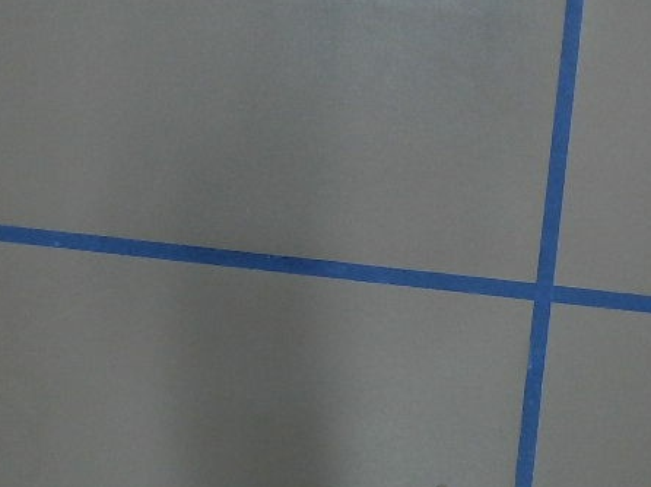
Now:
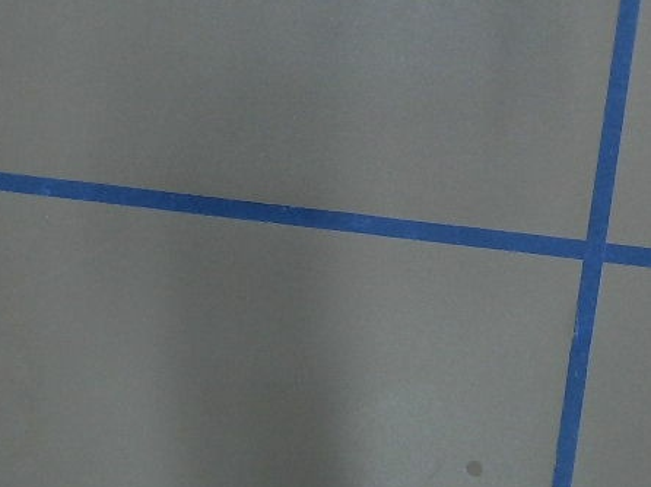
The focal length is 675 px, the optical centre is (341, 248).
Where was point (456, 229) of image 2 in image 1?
[421, 274]
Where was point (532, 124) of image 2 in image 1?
[485, 182]
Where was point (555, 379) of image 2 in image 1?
[512, 408]
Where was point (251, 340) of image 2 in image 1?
[239, 376]
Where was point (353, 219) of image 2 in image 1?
[331, 266]
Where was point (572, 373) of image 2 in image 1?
[528, 403]
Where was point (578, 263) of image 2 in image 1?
[530, 303]
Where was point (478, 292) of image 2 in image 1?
[442, 330]
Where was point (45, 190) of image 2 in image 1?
[55, 242]
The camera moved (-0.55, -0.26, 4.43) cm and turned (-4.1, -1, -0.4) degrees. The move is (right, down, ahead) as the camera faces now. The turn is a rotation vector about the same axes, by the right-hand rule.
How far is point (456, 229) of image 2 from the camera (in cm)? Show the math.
Same point in image 1: (421, 274)
Lens distortion: small
With the camera's turn undone = (421, 274) rotated by (4.1, 1, 0.4) degrees = (433, 226)
Disparity in x = 433 − 456 = -23 px
Pixels from centre = 433 − 341 = 92 px
Depth = (focal length × move right − pixels from centre × move ahead) ÷ disparity = (675 × (-0.55) − 92 × 4.43) ÷ (-23) = (-371.25 − 407.56) ÷ (-23) = -778.81 ÷ (-23) = 33.9 cm
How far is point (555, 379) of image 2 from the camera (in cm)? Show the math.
Same point in image 1: (512, 408)
Lens distortion: small
With the camera's turn undone = (512, 408) rotated by (4.1, 1, 0.4) degrees = (521, 360)
Disparity in x = 521 − 555 = -34 px
Pixels from centre = 521 − 341 = 180 px
Depth = (focal length × move right − pixels from centre × move ahead) ÷ disparity = (675 × (-0.55) − 180 × 4.43) ÷ (-34) = (-371.25 − 797.4) ÷ (-34) = -1168.65 ÷ (-34) = 34.4 cm
